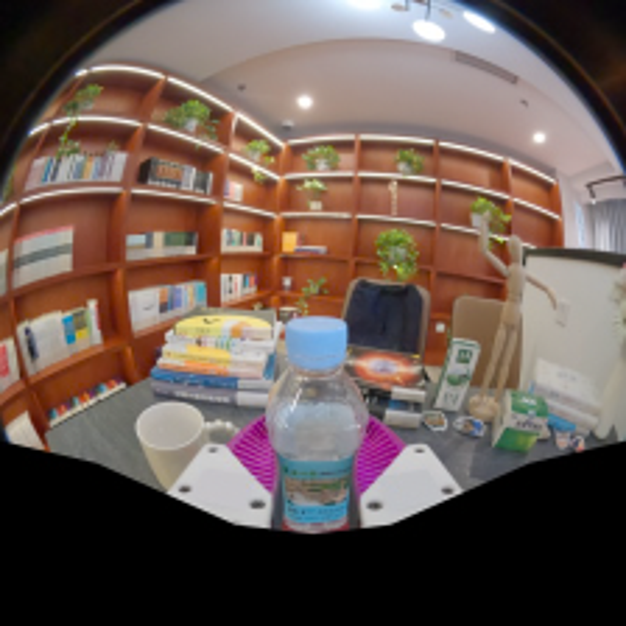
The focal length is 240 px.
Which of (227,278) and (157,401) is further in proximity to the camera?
(227,278)

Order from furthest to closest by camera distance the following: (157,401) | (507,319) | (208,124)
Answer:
(208,124) > (157,401) > (507,319)

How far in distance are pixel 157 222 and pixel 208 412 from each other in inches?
60.38

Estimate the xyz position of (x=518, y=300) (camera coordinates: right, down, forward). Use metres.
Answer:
(0.329, -0.018, 0.288)

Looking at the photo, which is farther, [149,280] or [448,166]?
[448,166]

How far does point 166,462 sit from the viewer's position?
160 mm

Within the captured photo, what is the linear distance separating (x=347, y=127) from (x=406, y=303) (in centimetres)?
202.0

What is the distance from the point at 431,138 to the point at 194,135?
79.22 inches

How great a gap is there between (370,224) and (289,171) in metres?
1.048

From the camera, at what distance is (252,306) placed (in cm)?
246.8

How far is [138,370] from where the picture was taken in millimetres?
1159

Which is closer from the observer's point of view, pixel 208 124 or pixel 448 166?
pixel 208 124

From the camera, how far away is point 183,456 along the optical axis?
17.1 centimetres

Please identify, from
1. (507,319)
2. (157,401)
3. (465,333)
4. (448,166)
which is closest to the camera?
(507,319)

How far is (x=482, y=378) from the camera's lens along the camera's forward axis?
80.3 centimetres

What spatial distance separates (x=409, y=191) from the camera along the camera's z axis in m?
1.989

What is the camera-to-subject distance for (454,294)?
2.084 meters

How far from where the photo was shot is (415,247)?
6.953 feet

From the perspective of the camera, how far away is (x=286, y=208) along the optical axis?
2.444 m

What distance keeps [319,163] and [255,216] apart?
0.849 meters

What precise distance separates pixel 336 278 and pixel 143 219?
73.58 inches

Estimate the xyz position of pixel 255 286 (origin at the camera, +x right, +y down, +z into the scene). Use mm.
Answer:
(-631, -270, 2559)

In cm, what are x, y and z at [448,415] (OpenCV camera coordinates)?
(24.0, 18.5, 36.1)
